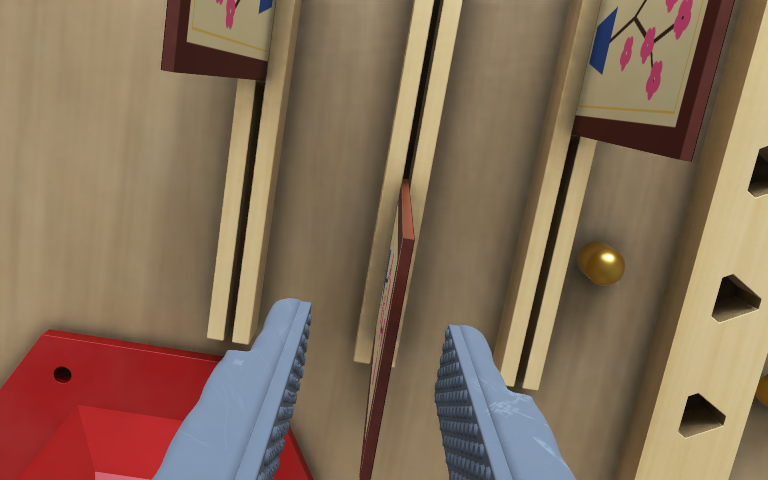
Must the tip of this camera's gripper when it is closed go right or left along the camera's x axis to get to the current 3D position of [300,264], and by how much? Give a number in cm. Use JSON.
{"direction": "left", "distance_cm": 3.8}

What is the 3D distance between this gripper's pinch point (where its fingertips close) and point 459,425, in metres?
0.051

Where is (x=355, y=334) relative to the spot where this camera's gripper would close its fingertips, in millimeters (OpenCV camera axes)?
(-11, 14, 136)

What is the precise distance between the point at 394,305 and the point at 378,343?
0.052 m

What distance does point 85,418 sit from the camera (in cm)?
34.0

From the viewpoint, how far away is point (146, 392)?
0.339 metres

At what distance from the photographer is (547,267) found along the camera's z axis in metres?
0.315

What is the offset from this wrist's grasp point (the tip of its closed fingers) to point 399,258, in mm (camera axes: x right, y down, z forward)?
(7, -28, -16)

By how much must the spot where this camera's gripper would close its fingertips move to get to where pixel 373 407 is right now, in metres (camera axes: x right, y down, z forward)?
(0.000, 0.016, -0.007)

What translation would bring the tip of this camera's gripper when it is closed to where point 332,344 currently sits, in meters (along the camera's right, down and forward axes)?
(-0.023, 0.020, 0.137)

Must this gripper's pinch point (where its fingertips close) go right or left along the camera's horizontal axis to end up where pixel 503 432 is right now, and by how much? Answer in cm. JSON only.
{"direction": "right", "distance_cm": 2.7}

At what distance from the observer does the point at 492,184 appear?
0.325 meters

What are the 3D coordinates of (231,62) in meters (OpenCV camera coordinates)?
(-0.053, -0.061, 0.234)

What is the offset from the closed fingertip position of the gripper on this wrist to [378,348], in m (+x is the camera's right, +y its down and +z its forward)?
(0.001, 0.004, 0.025)

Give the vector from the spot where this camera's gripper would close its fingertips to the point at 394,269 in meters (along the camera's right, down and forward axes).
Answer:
(0.006, -0.024, 0.002)

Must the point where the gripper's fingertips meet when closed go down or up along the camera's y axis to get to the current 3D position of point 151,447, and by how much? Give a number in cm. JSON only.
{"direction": "down", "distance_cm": 7.1}

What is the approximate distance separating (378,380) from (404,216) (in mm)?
55

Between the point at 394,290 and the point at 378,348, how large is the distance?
0.153ft

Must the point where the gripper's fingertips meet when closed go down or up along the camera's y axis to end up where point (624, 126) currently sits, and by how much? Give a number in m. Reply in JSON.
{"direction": "up", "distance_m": 0.072}

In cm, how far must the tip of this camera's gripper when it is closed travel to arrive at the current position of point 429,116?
12.8
